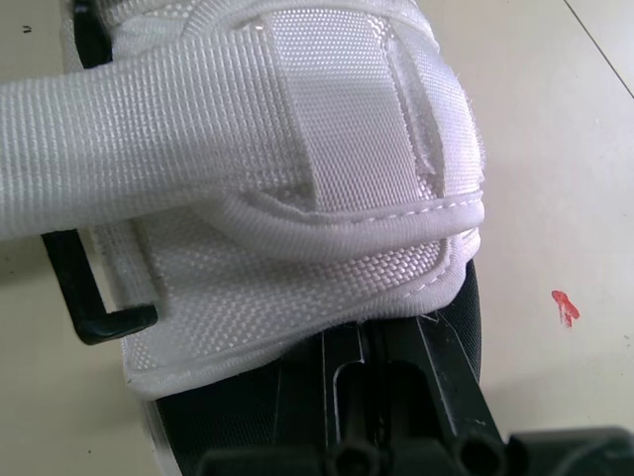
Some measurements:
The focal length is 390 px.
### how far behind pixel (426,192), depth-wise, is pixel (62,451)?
Around 28 mm, I think.

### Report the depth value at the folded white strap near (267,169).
56 mm.

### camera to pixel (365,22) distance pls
Estimated at 70 mm.

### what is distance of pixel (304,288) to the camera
I'd say 62 mm.

